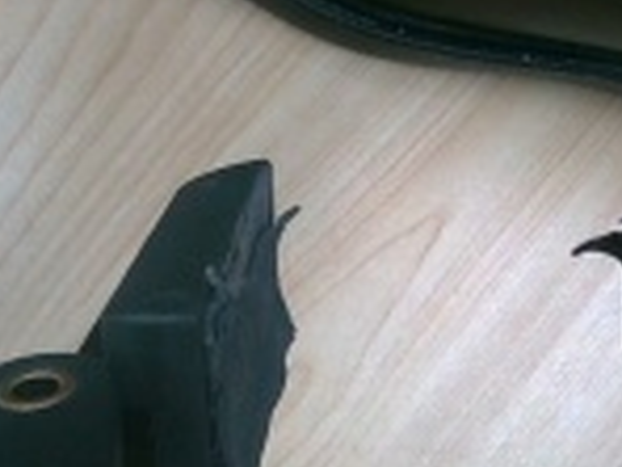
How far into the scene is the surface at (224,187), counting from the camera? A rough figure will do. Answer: 11 cm
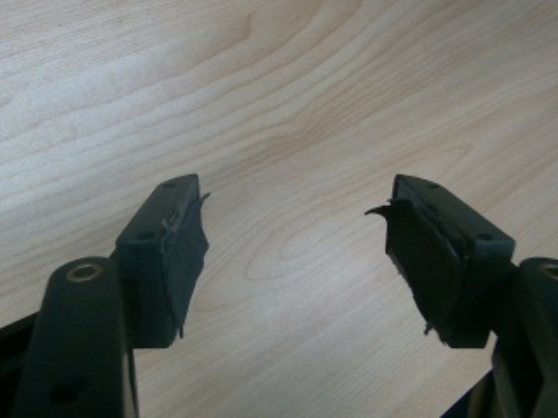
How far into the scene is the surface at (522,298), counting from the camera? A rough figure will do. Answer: 7 cm
